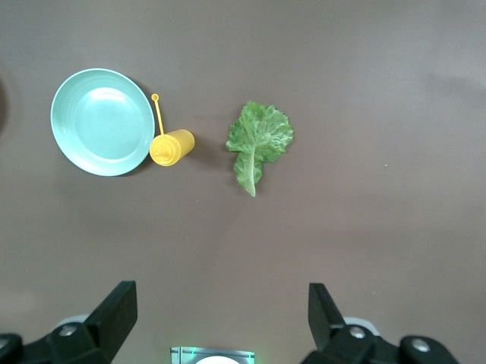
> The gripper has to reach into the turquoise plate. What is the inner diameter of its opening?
185 mm
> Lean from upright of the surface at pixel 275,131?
77°
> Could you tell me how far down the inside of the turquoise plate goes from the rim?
20 mm
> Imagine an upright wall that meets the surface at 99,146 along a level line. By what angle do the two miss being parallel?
88°
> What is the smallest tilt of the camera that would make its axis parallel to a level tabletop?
77°
